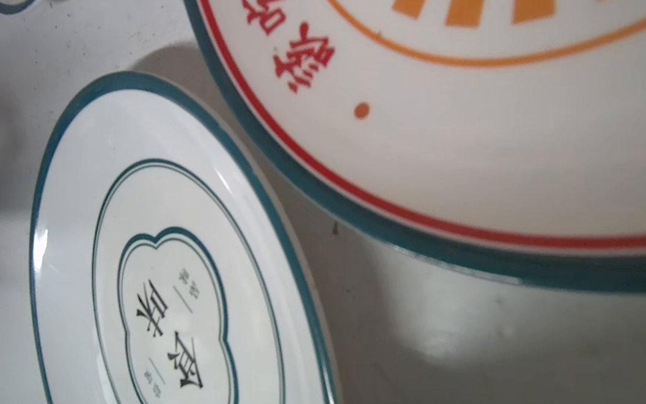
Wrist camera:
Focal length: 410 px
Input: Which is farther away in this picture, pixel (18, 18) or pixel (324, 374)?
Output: Pixel (18, 18).
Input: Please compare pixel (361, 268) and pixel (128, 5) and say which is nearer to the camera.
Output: Pixel (361, 268).
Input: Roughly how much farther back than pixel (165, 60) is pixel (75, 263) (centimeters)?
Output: Approx. 3.4 centimeters.
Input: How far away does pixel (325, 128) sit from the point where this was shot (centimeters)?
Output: Approx. 8.9 centimeters.
